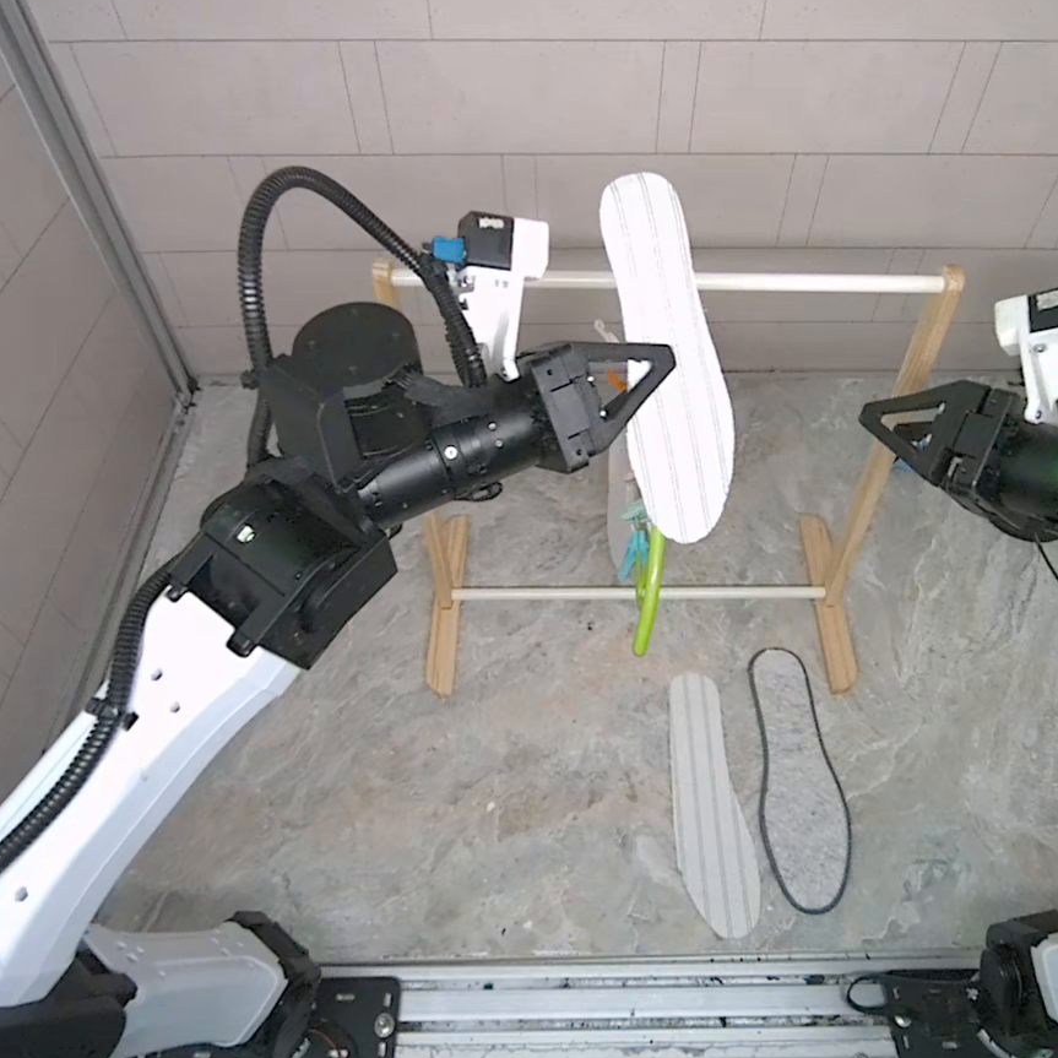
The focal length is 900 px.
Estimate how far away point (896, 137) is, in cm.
99.9
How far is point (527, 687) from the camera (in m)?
0.943
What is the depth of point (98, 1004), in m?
0.431
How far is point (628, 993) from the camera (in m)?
0.763
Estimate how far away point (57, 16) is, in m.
0.891
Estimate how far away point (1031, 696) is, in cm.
93.6
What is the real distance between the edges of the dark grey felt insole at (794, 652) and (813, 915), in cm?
24.9
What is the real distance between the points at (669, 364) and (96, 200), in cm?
80.1
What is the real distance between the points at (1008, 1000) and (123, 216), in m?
1.156
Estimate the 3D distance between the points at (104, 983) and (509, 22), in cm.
85.3
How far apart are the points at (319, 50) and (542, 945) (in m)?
0.883
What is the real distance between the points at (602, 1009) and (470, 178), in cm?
83.8
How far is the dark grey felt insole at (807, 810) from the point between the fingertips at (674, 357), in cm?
53.1
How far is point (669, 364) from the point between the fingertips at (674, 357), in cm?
0.8
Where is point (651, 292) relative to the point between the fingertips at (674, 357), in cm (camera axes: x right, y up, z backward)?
-1.4, 3.8, 0.4
